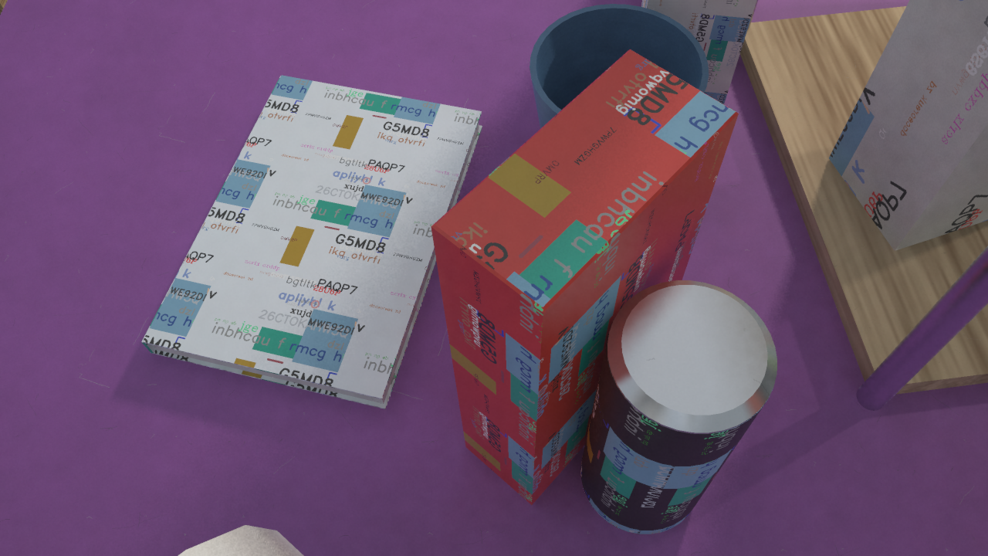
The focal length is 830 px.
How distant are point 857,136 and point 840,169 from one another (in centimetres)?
2.7

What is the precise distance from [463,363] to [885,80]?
245 mm

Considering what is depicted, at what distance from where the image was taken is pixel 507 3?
0.53 m

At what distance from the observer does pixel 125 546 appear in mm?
363

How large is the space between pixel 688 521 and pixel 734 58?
0.24 meters

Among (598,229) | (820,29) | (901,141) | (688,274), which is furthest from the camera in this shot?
(820,29)

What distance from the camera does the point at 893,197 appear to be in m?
0.40

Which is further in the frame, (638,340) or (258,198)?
(258,198)

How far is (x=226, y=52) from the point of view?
51.5 centimetres

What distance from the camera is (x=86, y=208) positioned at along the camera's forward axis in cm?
45.6

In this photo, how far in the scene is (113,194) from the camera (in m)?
0.46

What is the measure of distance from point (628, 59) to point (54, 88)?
0.40m

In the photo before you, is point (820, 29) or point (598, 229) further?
point (820, 29)

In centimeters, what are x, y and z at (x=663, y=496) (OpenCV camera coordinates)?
(6.3, 8.1, 30.7)

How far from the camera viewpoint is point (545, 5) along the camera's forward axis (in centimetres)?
53.0

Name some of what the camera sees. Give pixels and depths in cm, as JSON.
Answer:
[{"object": "book", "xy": [320, 242], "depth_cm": 42.6}, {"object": "can", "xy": [673, 401], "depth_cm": 24.9}]

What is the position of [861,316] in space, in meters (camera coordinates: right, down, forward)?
(0.177, 0.018, 0.398)

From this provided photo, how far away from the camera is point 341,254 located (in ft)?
1.38
